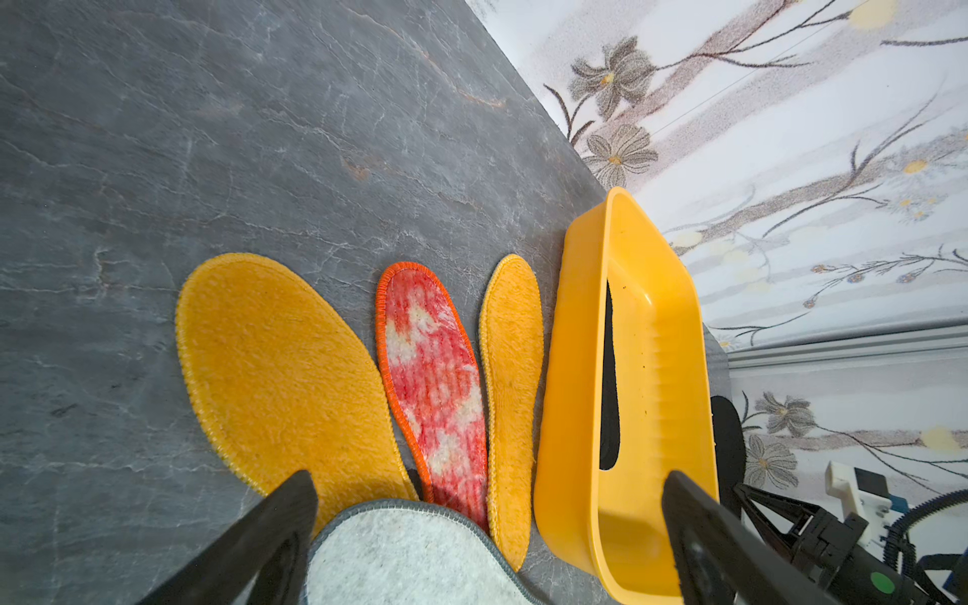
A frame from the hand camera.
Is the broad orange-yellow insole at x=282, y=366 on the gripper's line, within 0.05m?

no

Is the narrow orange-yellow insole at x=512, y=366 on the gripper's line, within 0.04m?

no

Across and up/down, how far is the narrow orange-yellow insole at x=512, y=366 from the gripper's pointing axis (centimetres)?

right: 1.8cm, then down: 8.8cm

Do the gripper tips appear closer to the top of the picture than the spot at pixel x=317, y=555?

yes

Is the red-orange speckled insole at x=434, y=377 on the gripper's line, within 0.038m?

no

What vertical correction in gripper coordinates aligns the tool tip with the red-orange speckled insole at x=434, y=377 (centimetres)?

down: 6.4cm

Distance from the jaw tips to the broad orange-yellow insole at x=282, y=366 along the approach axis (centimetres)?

7.8cm

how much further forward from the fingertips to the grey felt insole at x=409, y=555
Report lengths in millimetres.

42mm

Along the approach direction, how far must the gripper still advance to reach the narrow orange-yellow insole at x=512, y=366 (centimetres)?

16.7cm

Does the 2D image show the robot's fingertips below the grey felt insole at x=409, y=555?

no

